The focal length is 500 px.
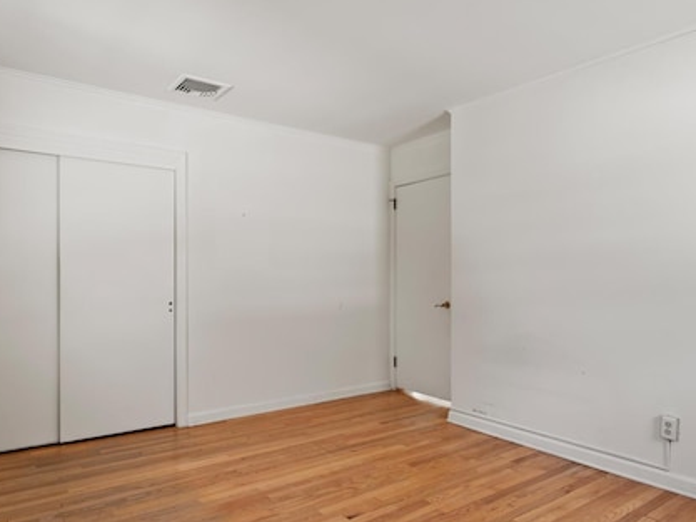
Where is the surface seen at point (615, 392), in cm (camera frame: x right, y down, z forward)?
(163, 81, 298)

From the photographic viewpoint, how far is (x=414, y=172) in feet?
16.1

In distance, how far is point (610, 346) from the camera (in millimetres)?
3018

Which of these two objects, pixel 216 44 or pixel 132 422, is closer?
pixel 216 44

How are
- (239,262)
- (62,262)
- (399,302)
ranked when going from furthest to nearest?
(399,302) > (239,262) > (62,262)

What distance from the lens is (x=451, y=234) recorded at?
4.13m

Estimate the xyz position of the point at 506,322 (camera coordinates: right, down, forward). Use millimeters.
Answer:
(1161, 456, 3608)

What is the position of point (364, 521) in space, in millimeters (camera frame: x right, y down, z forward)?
(80, 1254, 2334)

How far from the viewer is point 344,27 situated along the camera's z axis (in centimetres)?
272

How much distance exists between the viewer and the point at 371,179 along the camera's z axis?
5058 millimetres

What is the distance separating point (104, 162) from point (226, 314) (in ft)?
4.80

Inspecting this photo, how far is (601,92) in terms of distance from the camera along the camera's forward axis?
3.13 m

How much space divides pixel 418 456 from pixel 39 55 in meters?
3.44

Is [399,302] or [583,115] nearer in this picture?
[583,115]

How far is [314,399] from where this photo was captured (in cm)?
456

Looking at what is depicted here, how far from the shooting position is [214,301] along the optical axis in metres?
4.05

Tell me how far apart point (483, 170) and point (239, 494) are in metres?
2.79

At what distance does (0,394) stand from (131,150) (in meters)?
1.87

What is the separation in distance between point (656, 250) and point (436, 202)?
212cm

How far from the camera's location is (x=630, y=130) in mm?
2974

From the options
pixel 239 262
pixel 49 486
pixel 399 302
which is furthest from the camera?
pixel 399 302

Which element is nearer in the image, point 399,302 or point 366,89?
point 366,89

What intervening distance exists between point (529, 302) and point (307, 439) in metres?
1.86
